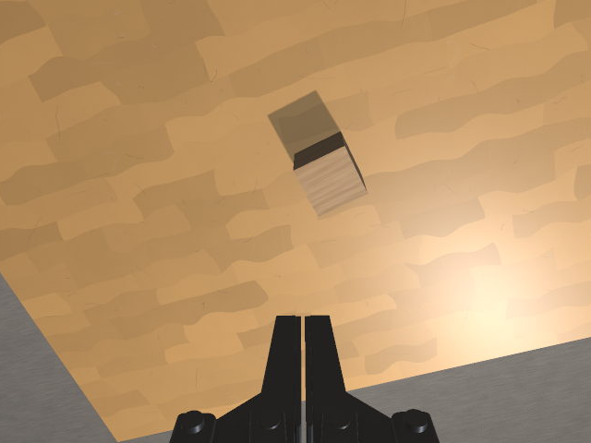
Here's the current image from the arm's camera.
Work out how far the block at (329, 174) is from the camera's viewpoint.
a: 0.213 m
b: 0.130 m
a
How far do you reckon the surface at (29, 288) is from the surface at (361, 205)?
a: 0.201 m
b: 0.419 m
a
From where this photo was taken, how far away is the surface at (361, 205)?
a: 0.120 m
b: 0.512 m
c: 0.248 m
c
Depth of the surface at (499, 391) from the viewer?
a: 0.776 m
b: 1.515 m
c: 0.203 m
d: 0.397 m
b
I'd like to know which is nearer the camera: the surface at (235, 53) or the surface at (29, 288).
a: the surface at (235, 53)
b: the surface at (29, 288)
a
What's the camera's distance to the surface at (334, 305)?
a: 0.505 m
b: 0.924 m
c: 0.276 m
c
